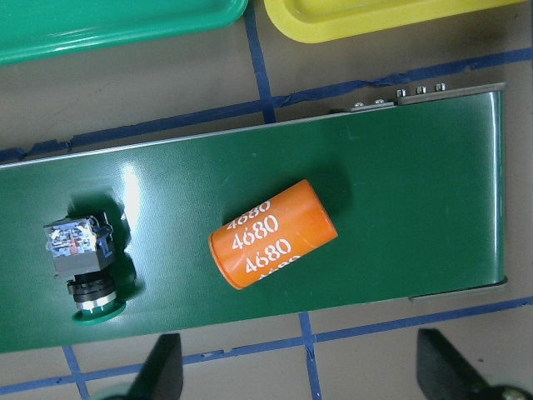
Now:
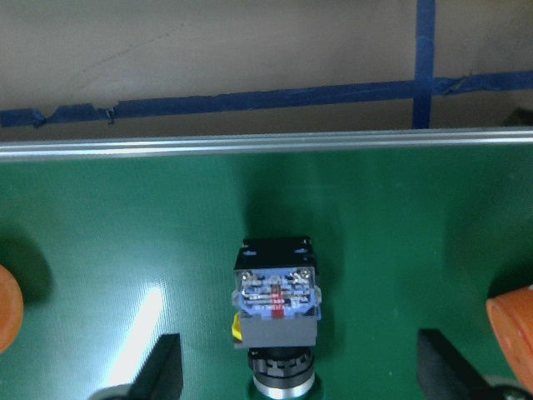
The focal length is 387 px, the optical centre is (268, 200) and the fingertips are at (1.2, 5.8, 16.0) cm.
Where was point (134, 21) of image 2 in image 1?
[78, 84]
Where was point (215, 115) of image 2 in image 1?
[137, 137]
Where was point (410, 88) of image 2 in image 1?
[258, 105]
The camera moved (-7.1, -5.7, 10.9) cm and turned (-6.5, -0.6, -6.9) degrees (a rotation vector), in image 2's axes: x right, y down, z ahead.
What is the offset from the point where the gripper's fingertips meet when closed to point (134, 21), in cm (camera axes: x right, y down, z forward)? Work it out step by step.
Match in image 1: (78, 84)
Lens distortion: small
With the camera's turn undone = (78, 84) rotated by (6.5, 0.6, 6.9) degrees = (93, 12)
Parallax in x = 93 - 134 = -41 px
Pixels from centre = 93 - 268 = -175 px
Depth = (focal length * move right - pixels from centre * move ahead) / parallax = (387 * (-7.1) - (-175) * 10.9) / (-41) = (-2747.7 - (-1907.5)) / (-41) = -840.2 / (-41) = 20.5 cm
Right of the camera = (x - centre x) * depth / focal length = (134 - 268) * 20.5 / 387 = -7.1 cm
Down from the camera = (y - centre y) * depth / focal length = (21 - 200) * 20.5 / 387 = -9.5 cm
From the fingertips = (right, down, depth) - fingertips = (-7.1, -9.5, 20.5) - (1.2, 5.8, 16.0) = (-8.3, -15.3, 4.5) cm
Would closing now pinch that exact spot? no
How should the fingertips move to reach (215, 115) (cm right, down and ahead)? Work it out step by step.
Match in image 1: (137, 137)
Lens distortion: small
With the camera's turn undone = (137, 137) rotated by (6.5, 0.6, 6.9) degrees = (149, 76)
Parallax in x = 149 - 215 = -66 px
Pixels from centre = 149 - 268 = -119 px
Depth = (focal length * move right - pixels from centre * move ahead) / parallax = (387 * (-7.1) - (-119) * 10.9) / (-66) = (-2747.7 - (-1297.1)) / (-66) = -1450.6 / (-66) = 22.0 cm
Right of the camera = (x - centre x) * depth / focal length = (215 - 268) * 22.0 / 387 = -3.0 cm
Down from the camera = (y - centre y) * depth / focal length = (115 - 200) * 22.0 / 387 = -4.8 cm
From the fingertips = (right, down, depth) - fingertips = (-3.0, -4.8, 22.0) - (1.2, 5.8, 16.0) = (-4.2, -10.6, 6.0) cm
Would closing now pinch that exact spot? no
